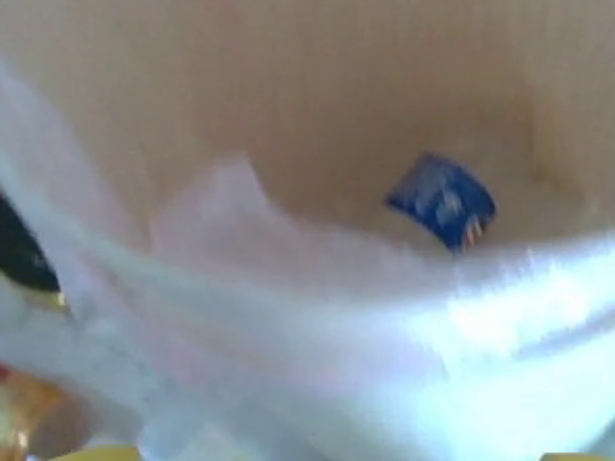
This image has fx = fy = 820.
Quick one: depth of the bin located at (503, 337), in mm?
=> approximately 168 mm
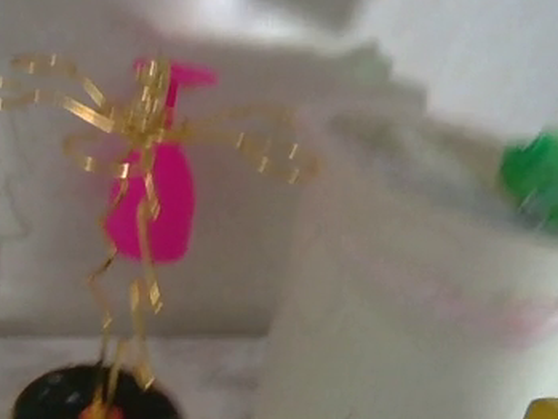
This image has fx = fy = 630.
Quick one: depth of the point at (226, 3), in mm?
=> approximately 581 mm
